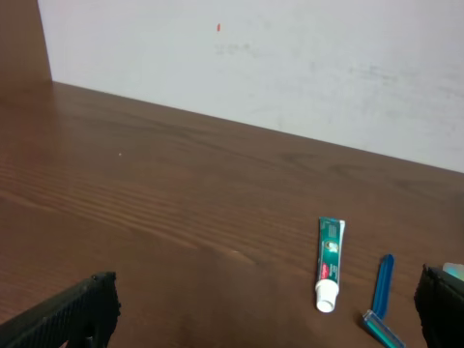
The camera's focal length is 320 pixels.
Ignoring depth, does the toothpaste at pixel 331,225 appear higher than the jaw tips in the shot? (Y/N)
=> Y
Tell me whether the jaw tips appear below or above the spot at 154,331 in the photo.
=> above
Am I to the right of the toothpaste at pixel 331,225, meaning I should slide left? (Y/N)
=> N
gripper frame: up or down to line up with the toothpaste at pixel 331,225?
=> down
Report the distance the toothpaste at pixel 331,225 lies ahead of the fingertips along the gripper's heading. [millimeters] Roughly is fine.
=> 237
